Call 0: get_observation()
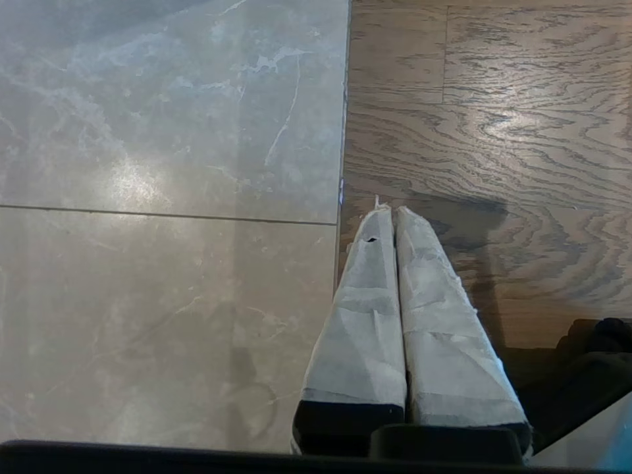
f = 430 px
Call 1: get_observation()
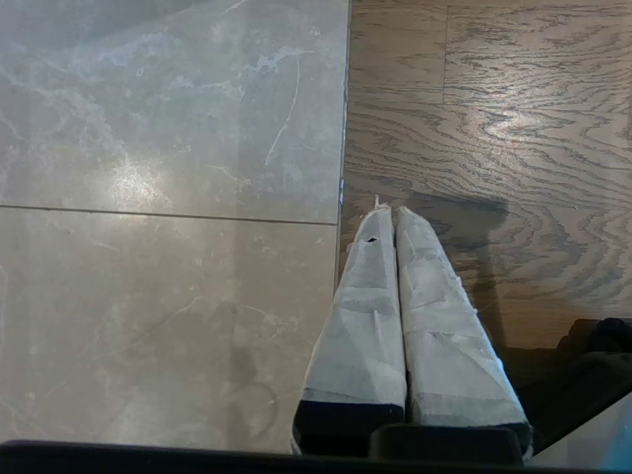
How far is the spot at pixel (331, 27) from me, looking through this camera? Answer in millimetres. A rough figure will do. 567 millimeters
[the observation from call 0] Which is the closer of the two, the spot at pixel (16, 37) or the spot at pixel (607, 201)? The spot at pixel (607, 201)
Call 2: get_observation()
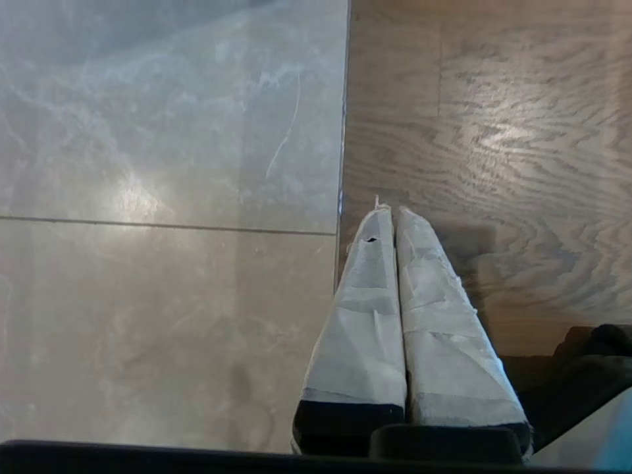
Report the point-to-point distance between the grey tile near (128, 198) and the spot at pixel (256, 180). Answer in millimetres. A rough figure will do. 186 millimeters
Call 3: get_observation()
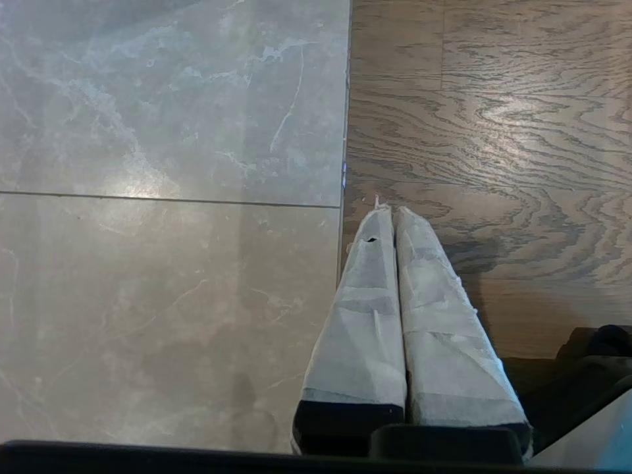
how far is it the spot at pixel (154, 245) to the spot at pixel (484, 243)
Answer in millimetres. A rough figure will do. 470 millimeters
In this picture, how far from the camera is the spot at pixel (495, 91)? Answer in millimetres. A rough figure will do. 565 millimeters
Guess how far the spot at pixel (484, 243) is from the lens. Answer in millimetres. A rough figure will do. 571 millimeters
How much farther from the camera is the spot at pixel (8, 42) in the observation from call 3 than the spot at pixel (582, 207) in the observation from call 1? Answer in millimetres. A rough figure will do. 116 millimeters
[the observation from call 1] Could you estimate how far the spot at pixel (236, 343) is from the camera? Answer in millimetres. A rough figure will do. 606 millimeters
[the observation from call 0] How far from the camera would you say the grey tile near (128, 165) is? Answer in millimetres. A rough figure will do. 610 millimeters
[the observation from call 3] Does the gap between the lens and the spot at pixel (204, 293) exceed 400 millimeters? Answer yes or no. Yes
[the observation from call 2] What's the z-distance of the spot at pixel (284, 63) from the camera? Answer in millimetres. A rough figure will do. 598 millimeters
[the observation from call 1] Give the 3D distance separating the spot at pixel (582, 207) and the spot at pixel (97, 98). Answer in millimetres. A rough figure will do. 680 millimeters
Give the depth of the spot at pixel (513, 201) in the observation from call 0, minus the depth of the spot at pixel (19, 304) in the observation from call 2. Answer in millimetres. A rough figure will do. -106 millimeters
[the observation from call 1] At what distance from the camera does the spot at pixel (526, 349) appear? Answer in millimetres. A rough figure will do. 559 millimeters
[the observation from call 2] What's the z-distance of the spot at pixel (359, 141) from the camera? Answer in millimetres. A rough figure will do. 588 millimeters
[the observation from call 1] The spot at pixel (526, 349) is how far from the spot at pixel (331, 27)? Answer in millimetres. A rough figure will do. 513 millimeters
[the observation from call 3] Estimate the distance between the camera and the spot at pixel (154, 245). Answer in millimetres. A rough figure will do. 630 millimeters
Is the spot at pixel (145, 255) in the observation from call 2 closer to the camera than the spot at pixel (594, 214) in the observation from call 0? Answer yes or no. No
